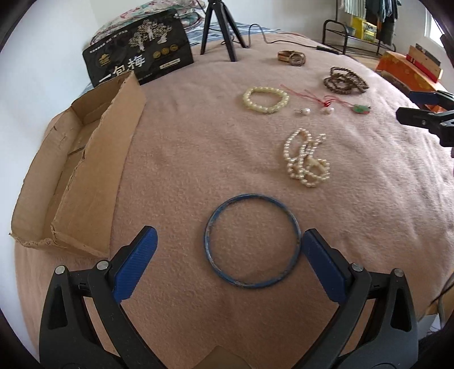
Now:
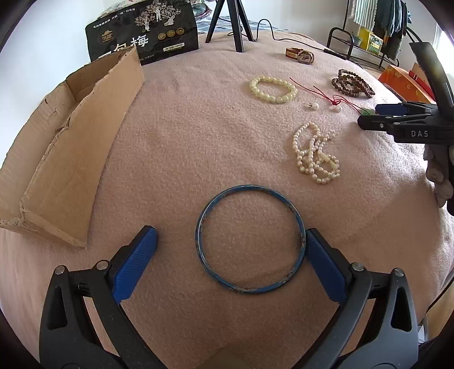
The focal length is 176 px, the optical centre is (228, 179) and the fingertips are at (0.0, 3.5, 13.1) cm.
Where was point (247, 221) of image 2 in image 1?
[243, 226]
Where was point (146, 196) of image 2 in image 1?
[157, 210]
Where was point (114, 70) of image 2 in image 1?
[117, 99]
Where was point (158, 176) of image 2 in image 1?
[166, 192]
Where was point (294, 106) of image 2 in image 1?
[285, 114]
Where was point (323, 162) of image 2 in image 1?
[313, 166]
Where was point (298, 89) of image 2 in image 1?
[290, 96]
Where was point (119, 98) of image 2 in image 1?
[125, 123]
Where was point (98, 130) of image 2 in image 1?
[109, 156]
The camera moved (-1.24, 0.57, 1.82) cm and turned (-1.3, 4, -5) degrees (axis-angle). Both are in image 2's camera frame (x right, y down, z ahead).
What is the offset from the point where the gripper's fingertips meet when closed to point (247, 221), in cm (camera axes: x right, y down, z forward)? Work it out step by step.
In image 1: (243, 226)
Lens distortion: small
Without the rotation = (243, 226) rotated by (1.3, -4, 5) degrees = (227, 222)
Shift in x = 227 - 247 = -20 px
Pixels from centre = 227 - 228 = -1 px
Depth = (focal length × move right - pixels from centre × move ahead) / shift = (176 × (-1.24) - (-1) × 1.82) / (-20) = (-218.24 - (-1.82)) / (-20) = -216.42 / (-20) = 10.8 cm
Right of the camera ≈ 1.3 cm
Down from the camera ≈ 2.7 cm
From the fingertips = (right, down, depth) - fingertips = (1.3, 2.7, 10.8) - (0.0, 3.5, 13.1) = (1.3, -0.8, -2.3) cm
Would the fingertips close on that exact spot? maybe
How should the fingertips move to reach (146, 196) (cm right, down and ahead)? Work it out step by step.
In image 1: (157, 210)
Lens distortion: small
Without the rotation = (157, 210) rotated by (1.3, -4, 5) degrees = (140, 200)
Shift in x = 140 - 146 = -6 px, too small to triangulate
Estimated depth ≈ 11.7 cm
Right of the camera ≈ -5.9 cm
Down from the camera ≈ 1.2 cm
From the fingertips = (right, down, depth) - fingertips = (-5.9, 1.2, 11.7) - (0.0, 3.5, 13.1) = (-5.9, -2.3, -1.4) cm
Would the fingertips close on that exact spot? no
